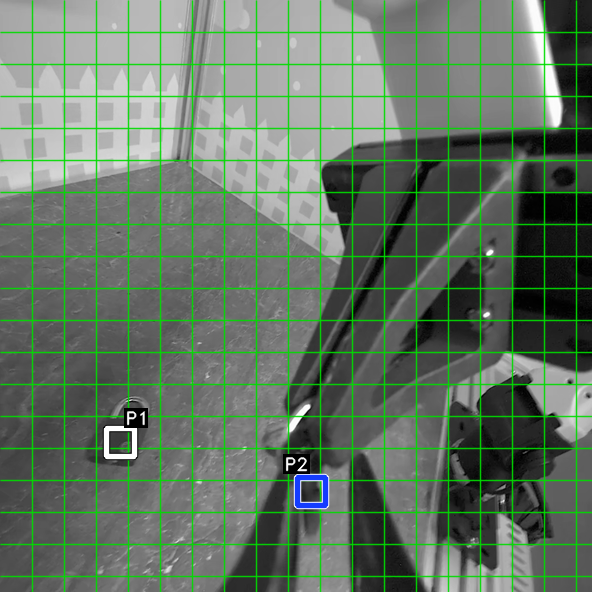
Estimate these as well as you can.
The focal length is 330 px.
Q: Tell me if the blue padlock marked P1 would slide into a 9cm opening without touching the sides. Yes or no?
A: yes
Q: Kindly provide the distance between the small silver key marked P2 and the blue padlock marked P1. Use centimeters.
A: ~30.2cm
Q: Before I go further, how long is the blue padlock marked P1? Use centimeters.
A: 6.6cm or so.
